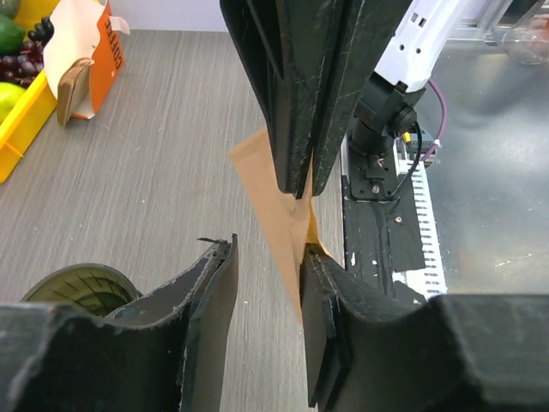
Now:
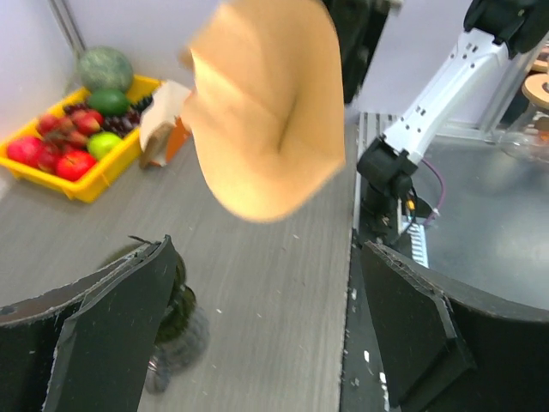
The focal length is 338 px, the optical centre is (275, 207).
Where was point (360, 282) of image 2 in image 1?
[358, 243]
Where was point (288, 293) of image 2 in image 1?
[276, 268]
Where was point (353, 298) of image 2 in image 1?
[352, 264]
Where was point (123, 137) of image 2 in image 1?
[25, 85]
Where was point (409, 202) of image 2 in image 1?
[405, 133]
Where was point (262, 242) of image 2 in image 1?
[235, 207]
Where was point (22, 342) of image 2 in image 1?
on the gripper
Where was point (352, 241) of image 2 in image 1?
[342, 192]
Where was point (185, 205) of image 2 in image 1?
[131, 170]
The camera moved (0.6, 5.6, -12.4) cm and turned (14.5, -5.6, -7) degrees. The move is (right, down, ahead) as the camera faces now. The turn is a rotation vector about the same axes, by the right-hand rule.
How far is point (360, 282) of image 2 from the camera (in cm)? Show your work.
In image 1: (358, 243)
Lens distortion: small
With the camera's turn undone = (358, 243) rotated by (-14.5, 5.6, 7) degrees = (390, 350)
Shift in y = 350 - 282 = 68 px
Pixels from centre = 350 - 207 = 143 px
Depth = (focal length * move down - pixels from centre * move ahead) / shift = (338 * 5.6 - 143 * (-12.4)) / 68 = (1892.8 - (-1773.2)) / 68 = 3666 / 68 = 53.9 cm
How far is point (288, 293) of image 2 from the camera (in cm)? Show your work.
In image 1: (276, 268)
Lens distortion: small
With the camera's turn undone = (276, 268) rotated by (-14.5, 5.6, 7) degrees = (297, 365)
Shift in y = 365 - 293 = 72 px
Pixels from centre = 365 - 207 = 158 px
Depth = (focal length * move down - pixels from centre * move ahead) / shift = (338 * 5.6 - 158 * (-12.4)) / 72 = (1892.8 - (-1959.2)) / 72 = 3852 / 72 = 53.5 cm
